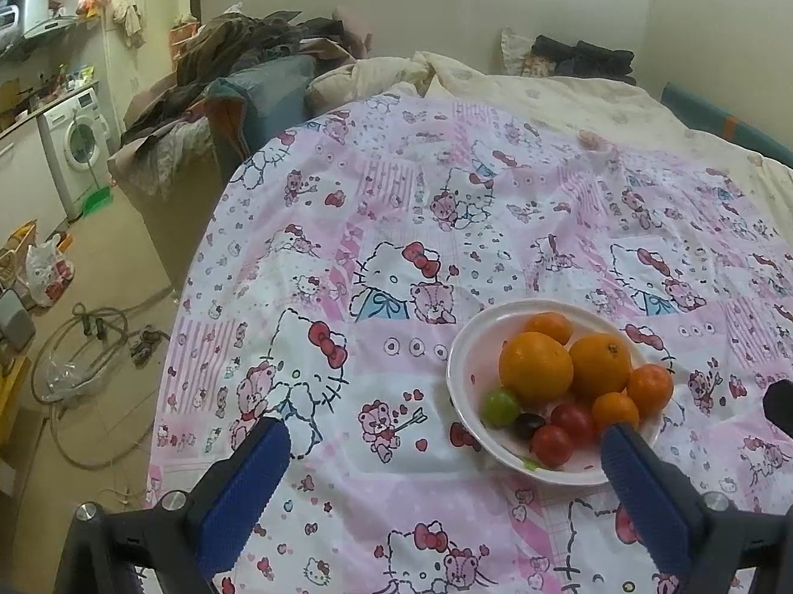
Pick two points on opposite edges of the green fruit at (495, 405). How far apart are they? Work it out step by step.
Real size ≈ 3.0 cm
Opposite edges: (485, 395), (512, 422)
Size in the image = √((512 − 485)² + (422 − 395)²) = 38 px
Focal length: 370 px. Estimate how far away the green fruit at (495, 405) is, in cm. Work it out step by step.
Depth = focal length × real size / size in the image = 370 × 3.0 / 38 = 29.2 cm
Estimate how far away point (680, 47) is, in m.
1.091
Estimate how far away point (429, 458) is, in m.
0.254
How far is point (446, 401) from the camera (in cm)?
28.8
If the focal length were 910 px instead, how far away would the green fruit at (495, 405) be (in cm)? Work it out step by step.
Depth = focal length × real size / size in the image = 910 × 3.0 / 38 = 71.8 cm
